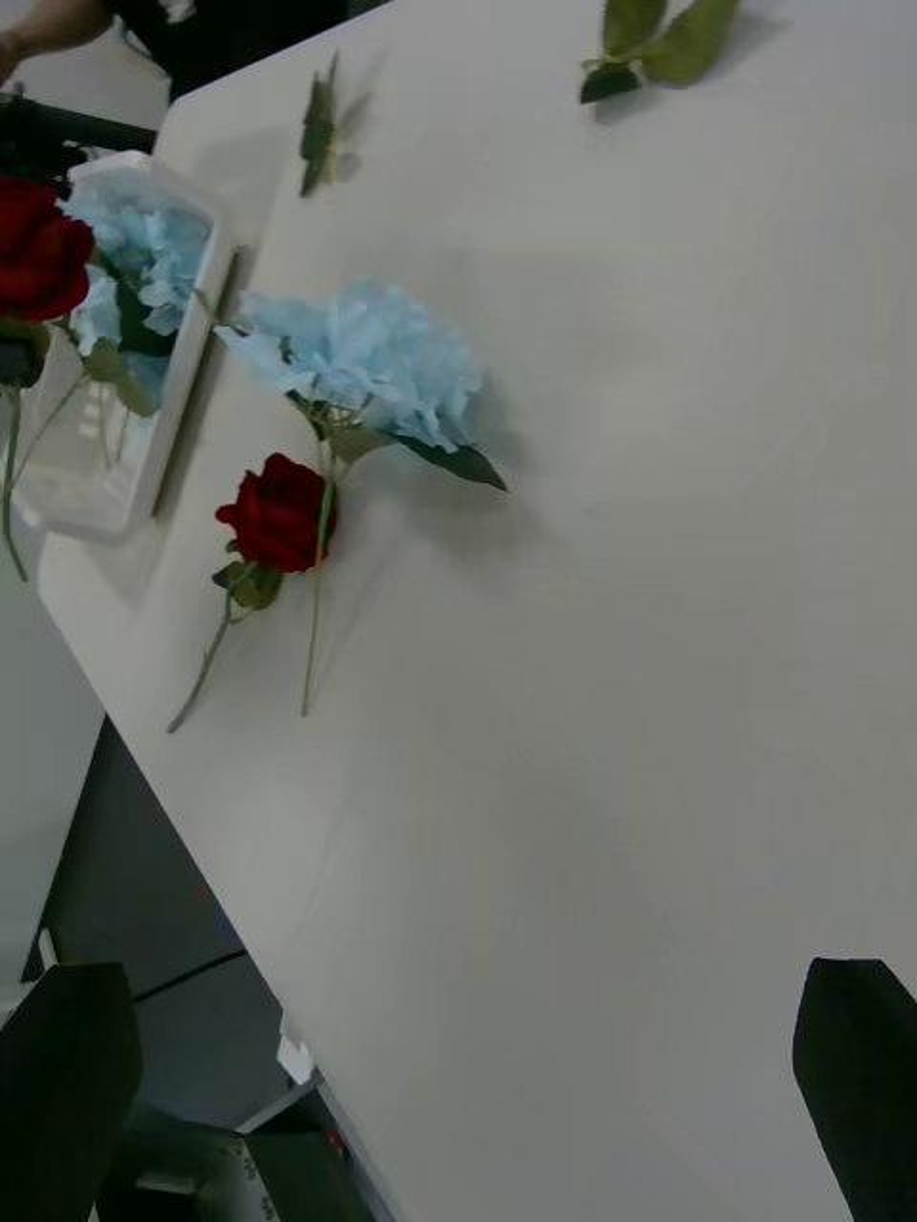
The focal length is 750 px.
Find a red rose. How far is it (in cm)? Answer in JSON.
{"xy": [277, 516], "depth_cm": 51.1}
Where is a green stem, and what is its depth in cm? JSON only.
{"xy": [329, 482], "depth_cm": 53.6}
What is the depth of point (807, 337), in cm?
31.0
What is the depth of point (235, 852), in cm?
58.0
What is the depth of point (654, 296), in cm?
37.0
